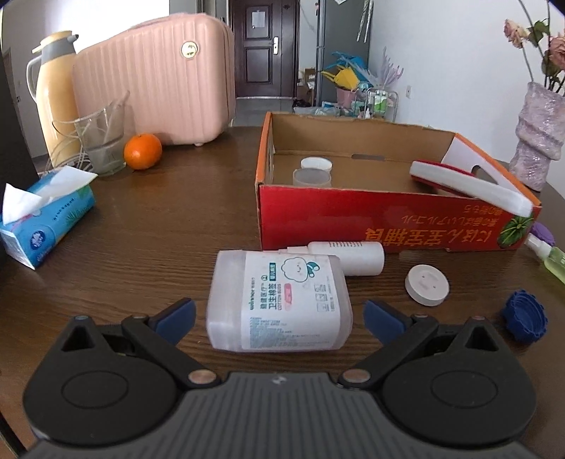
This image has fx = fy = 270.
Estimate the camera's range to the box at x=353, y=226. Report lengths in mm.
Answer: Close to 211 mm.
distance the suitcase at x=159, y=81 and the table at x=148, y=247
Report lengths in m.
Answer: I'd say 0.288 m.
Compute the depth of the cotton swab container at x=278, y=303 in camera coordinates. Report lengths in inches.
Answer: Roughly 5.7 in.
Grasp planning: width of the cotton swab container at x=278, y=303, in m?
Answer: Around 0.082 m across.
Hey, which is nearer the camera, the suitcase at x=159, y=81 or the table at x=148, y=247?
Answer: The table.
